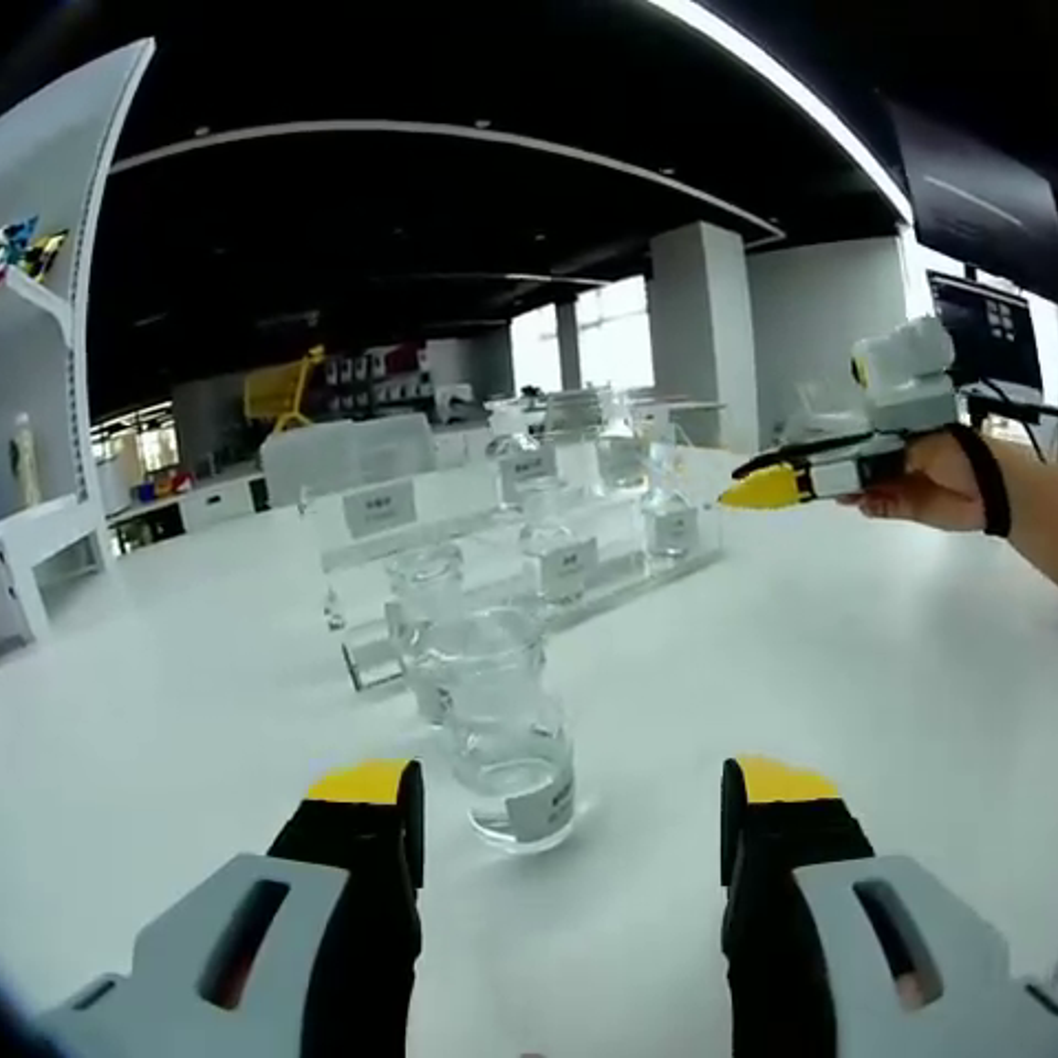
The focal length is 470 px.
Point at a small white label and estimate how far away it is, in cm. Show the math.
Location: (567, 563)
Edge pixels: (567, 545), (567, 600)
Apparent size = 600 - 545 = 55 px
Real size ~ 4.0 cm
Distance from the camera = focal length * real size / apparent size = 470 * 4.0 / 55 = 34.2 cm
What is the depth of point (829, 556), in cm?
39.0
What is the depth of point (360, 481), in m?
1.039
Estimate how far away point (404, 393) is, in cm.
514.7
